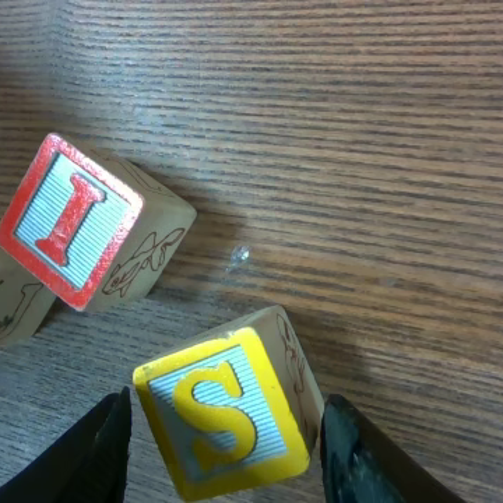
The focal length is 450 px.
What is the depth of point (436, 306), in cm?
10.4
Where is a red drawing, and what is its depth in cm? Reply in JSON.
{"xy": [144, 259], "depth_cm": 10.9}
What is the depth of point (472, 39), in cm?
10.1
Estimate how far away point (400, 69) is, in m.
0.106
